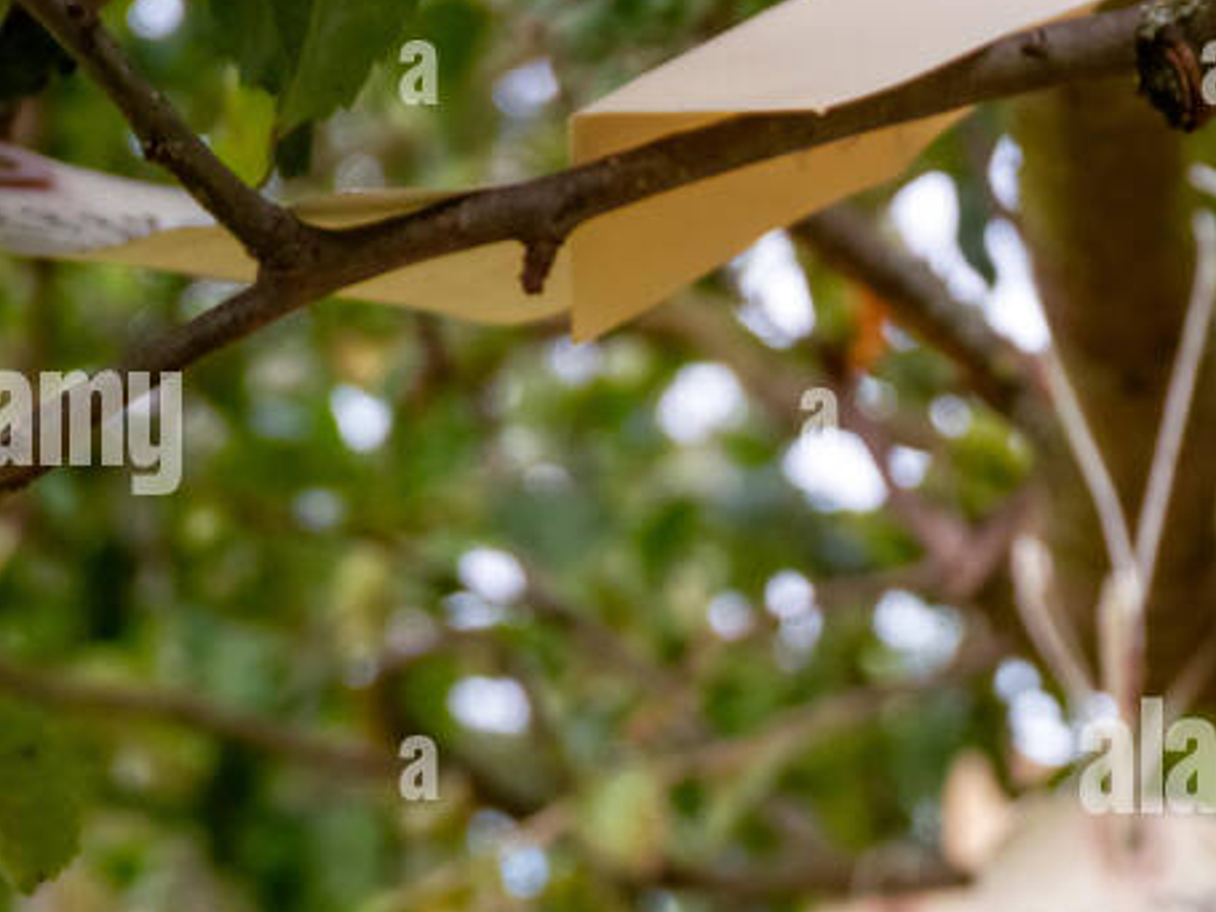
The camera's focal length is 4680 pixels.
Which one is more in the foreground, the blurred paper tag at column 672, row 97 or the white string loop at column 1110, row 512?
Should be the blurred paper tag.
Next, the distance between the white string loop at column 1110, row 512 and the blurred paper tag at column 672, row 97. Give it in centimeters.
approx 19.4 cm
